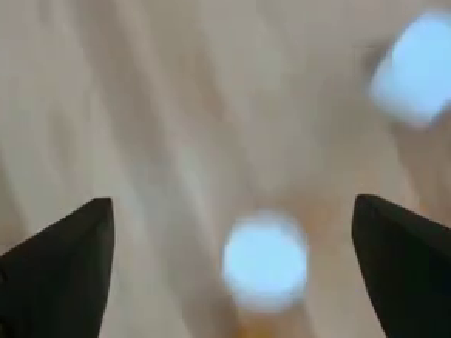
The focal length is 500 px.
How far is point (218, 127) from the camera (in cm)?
33.0
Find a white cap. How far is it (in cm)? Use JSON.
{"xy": [266, 252], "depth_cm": 25.6}
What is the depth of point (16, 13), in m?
0.369
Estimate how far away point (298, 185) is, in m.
0.317
